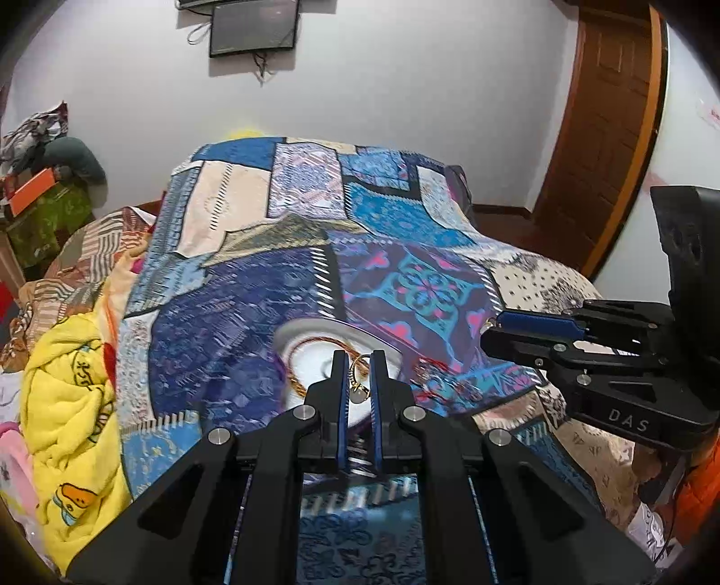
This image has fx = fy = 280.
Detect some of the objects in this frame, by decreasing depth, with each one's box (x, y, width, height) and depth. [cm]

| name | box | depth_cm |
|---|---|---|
| patchwork bedspread | [117, 138, 519, 445] | 41.3 |
| white bowl | [274, 318, 128, 109] | 20.0 |

